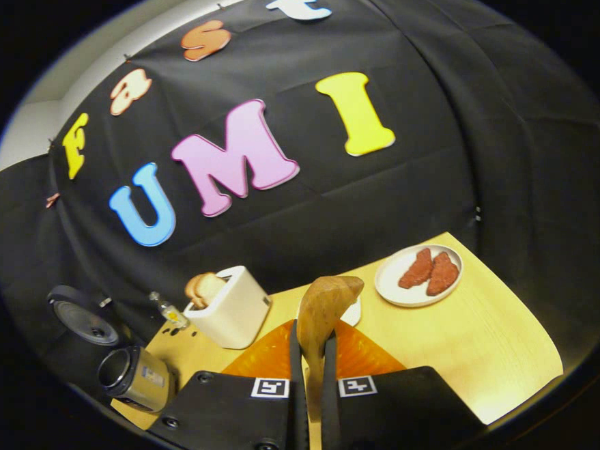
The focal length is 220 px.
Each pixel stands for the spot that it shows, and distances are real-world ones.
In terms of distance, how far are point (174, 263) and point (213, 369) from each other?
1.611ft

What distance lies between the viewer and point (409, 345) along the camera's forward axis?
27.6 centimetres

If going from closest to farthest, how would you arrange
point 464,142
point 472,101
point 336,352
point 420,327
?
point 336,352
point 420,327
point 472,101
point 464,142

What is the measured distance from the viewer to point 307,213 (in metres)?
0.665

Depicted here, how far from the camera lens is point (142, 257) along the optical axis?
728 millimetres

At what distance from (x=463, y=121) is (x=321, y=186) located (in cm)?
57.2

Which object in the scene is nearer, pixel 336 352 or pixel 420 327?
pixel 336 352

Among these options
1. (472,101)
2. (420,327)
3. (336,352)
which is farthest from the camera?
(472,101)

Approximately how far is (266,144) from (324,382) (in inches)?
25.50

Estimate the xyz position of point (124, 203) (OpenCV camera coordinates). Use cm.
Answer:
(-69.5, -9.4, 65.5)

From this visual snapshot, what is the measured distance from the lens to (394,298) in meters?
0.388

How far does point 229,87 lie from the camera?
1.791 ft

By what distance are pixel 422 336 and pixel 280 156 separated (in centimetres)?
61.4

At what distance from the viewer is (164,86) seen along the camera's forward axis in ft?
1.733

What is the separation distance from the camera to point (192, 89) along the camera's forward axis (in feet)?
1.779

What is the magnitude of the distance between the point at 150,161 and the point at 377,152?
769 millimetres

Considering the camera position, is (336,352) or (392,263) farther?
(392,263)

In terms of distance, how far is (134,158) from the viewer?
0.609 m

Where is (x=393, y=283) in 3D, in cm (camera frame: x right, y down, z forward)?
(20.4, 14.6, 43.7)

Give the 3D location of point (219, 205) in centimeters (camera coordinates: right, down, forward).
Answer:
(-25.7, -7.1, 66.4)

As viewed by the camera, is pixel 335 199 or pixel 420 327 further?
pixel 335 199

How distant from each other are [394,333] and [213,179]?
2.183 ft

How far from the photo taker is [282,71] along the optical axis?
0.529m
